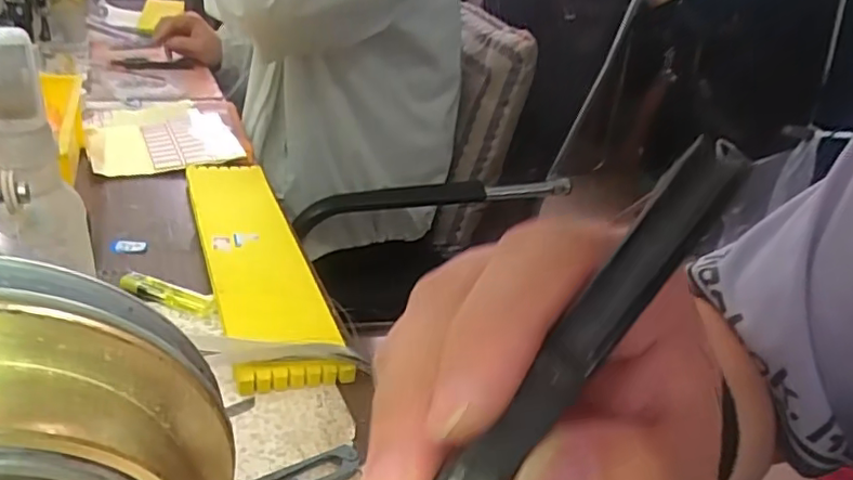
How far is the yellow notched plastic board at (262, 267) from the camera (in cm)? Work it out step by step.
Edges: (249, 165), (299, 389)
Real size ≈ 19.7 cm
Size in the image = sqrt((299 - 249)^2 + (389 - 165)^2) = 230 px
Focal length ≈ 610 px
Depth = focal length * real size / size in the image = 610 * 19.7 / 230 = 52.2 cm
